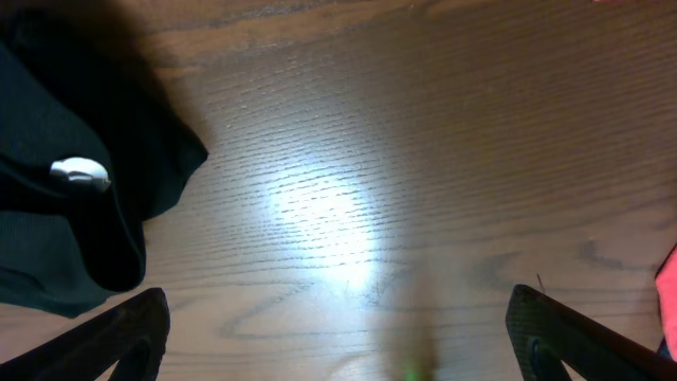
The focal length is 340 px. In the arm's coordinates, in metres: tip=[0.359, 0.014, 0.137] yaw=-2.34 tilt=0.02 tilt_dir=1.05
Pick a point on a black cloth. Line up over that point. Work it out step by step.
Black cloth: pixel (76, 112)
Going straight down, the gripper lands at: (340, 146)
Error right in the image ≈ -0.156 m
Error up in the image ≈ 0.029 m
Image right, in the arm's axes = (cos(yaw), sin(yaw)) = (cos(-2.34), sin(-2.34)) = (-0.696, -0.718)
Image up, in the arm's axes = (-sin(yaw), cos(yaw)) = (0.718, -0.696)
Move = error right × image right + error up × image up = -0.156 × (-0.696, -0.718) + 0.029 × (0.718, -0.696) = (0.129, 0.092) m
New position = tip + move = (0.359, 0.014) + (0.129, 0.092) = (0.488, 0.106) m
Distance to move = √(0.129² + 0.092²) = 0.158 m
Lined up before moving (within 0.02 m)? 0.158 ≥ 0.02, so no
